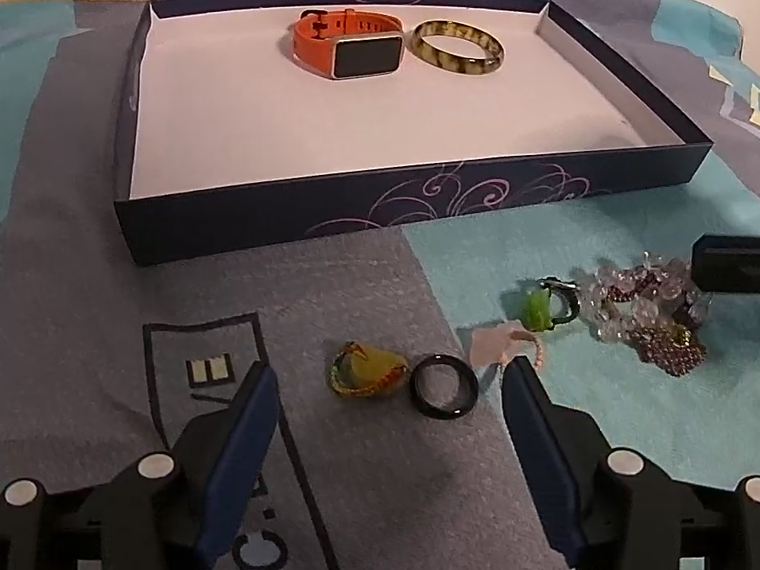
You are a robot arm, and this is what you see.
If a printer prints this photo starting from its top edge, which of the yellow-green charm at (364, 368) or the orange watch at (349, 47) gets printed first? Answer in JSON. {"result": "the orange watch"}
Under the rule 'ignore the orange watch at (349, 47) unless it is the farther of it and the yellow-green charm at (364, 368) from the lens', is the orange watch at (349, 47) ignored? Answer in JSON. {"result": "no"}
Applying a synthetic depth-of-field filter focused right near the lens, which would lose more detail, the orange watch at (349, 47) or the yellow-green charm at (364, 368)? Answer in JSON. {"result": "the orange watch"}
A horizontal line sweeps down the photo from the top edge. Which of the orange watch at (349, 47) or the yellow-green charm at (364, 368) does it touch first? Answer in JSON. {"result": "the orange watch"}
